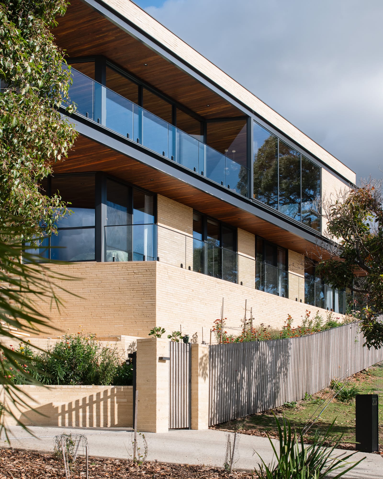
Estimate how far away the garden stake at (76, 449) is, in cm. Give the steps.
Endpoints: (80, 437), (73, 462)
Physical size ≈ 34.9 cm
Apparent size = √((80 − 73)² + (462 − 437)²) = 26 px
Focal length ≈ 540 px
Distance = focal length × physical size ÷ apparent size = 540 × 34.9 ÷ 26 = 724.8 cm
